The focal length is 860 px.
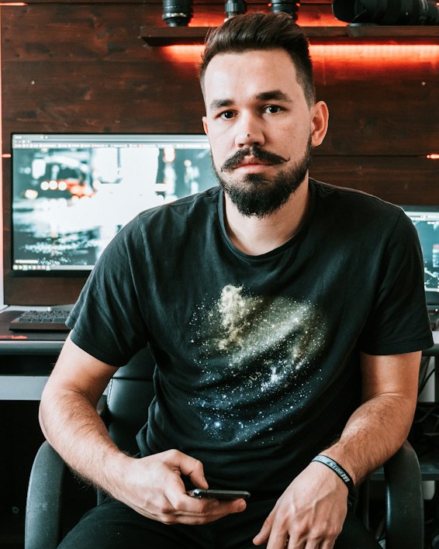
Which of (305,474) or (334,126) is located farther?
(334,126)

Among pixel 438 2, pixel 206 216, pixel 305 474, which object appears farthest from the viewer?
pixel 438 2

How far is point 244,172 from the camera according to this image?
149 cm

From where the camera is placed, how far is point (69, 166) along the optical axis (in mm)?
2562

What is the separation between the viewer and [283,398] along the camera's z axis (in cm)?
148

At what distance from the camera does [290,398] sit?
148cm

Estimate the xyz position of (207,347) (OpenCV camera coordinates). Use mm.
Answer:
(-21, 127, 1513)

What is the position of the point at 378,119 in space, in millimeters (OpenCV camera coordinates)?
(473, -462, 2581)

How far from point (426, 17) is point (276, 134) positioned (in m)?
1.09

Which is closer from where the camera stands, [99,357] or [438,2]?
[99,357]

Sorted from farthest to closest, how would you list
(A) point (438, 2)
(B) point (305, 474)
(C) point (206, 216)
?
(A) point (438, 2) → (C) point (206, 216) → (B) point (305, 474)

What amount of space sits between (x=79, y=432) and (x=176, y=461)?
8.3 inches

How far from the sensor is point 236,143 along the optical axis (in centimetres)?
149

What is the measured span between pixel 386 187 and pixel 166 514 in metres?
1.52

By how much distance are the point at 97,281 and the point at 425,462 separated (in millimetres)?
1022

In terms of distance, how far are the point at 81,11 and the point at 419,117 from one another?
1.06 meters

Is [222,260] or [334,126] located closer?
[222,260]

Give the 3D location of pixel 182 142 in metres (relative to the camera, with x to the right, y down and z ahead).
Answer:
(-0.11, -0.39, 2.55)

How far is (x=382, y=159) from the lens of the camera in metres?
2.59

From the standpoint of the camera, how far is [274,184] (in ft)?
4.93

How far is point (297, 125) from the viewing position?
1.52 metres

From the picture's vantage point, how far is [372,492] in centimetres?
233

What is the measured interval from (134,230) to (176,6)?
1076mm
